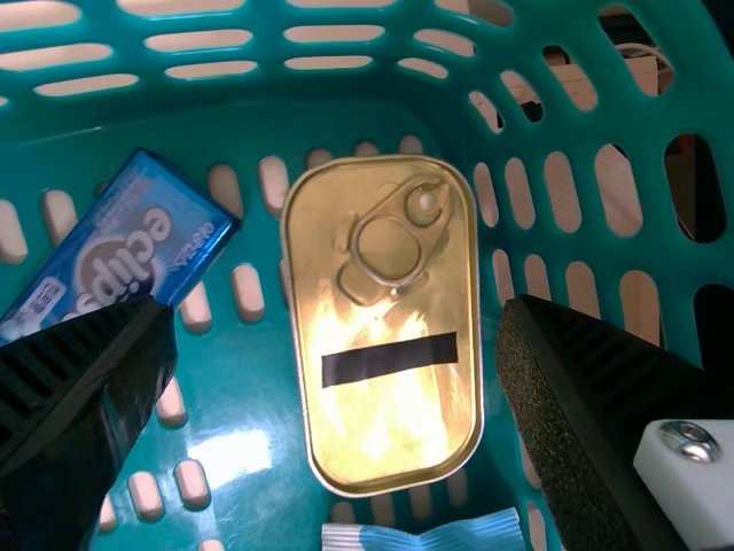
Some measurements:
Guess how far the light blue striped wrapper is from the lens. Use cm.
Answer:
18
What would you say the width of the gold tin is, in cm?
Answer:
6
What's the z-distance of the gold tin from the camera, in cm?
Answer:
14
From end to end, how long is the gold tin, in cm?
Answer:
10
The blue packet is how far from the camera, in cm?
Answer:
14
